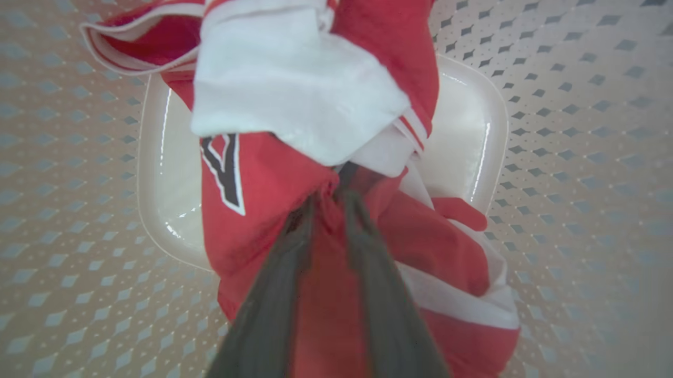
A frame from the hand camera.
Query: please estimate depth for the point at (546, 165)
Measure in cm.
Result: About 15.1 centimeters.
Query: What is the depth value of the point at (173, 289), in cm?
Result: 17.4 centimeters.
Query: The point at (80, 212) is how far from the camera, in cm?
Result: Somewhere near 14.8 centimeters.
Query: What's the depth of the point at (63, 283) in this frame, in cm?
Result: I'd estimate 13.2 centimeters.
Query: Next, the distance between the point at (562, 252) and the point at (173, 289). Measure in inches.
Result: I get 9.4 inches.
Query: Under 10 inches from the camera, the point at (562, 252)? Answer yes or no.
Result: Yes
